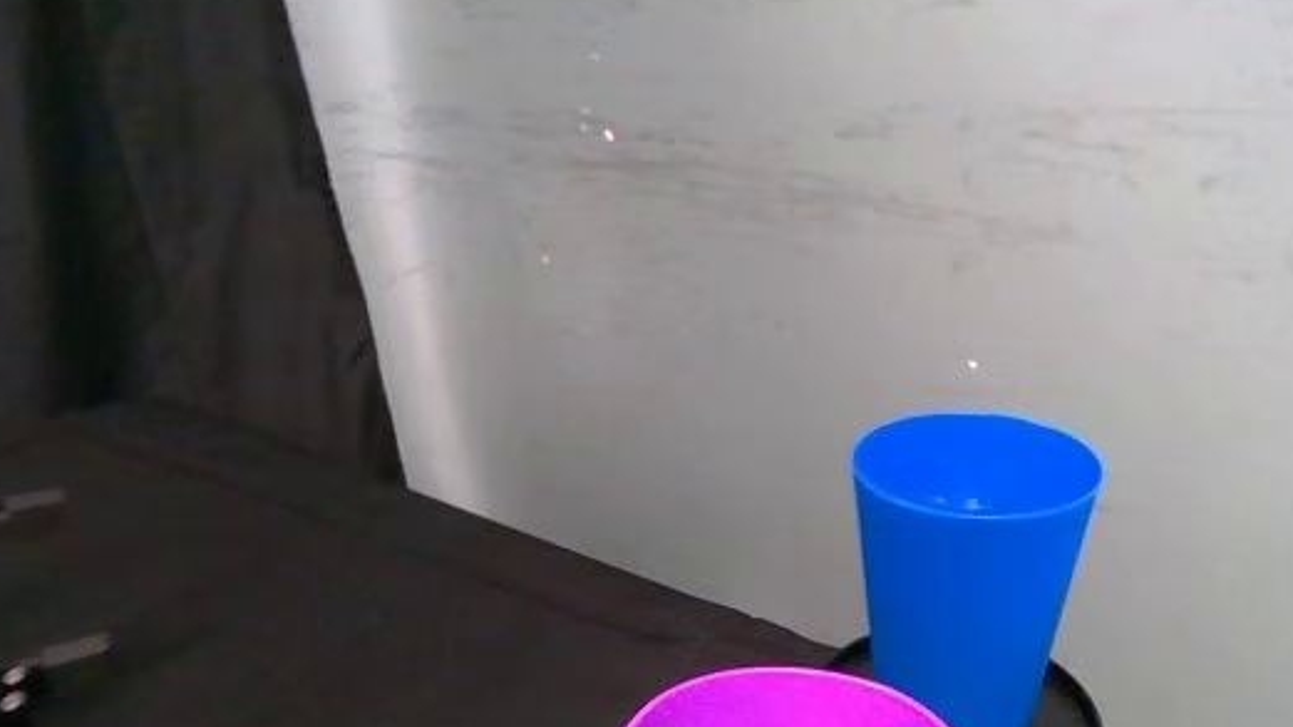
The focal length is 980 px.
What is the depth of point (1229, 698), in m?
0.69
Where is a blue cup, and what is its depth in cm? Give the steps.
Position in the image: (971, 554)
Endpoints: (859, 545), (1064, 605)
Size in the image = √((1064 − 859)² + (605 − 545)²) = 214 px
Real size ≈ 5.3 cm
Depth = focal length × real size / size in the image = 980 × 5.3 / 214 = 24.3 cm
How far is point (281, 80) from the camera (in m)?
0.83
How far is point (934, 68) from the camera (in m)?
0.63
